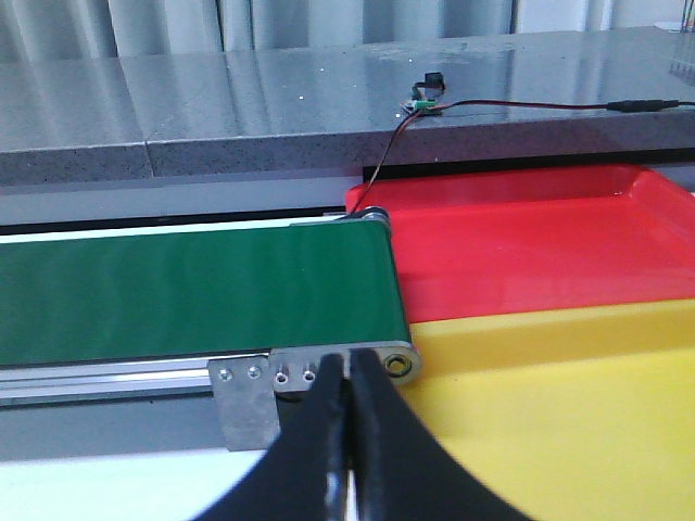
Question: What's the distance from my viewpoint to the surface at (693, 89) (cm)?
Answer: Along the camera's viewing axis, the surface at (693, 89) is 61.3 cm out.

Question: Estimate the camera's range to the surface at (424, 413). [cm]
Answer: The distance between the lens and the surface at (424, 413) is 33.1 cm.

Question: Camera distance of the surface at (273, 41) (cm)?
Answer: From where the picture was taken, the surface at (273, 41) is about 110.0 cm away.

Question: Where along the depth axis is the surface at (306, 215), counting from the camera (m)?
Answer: Relative to the camera, the surface at (306, 215) sits at a depth of 0.605 m.

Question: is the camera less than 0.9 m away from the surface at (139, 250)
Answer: yes

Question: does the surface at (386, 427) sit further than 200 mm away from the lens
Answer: no

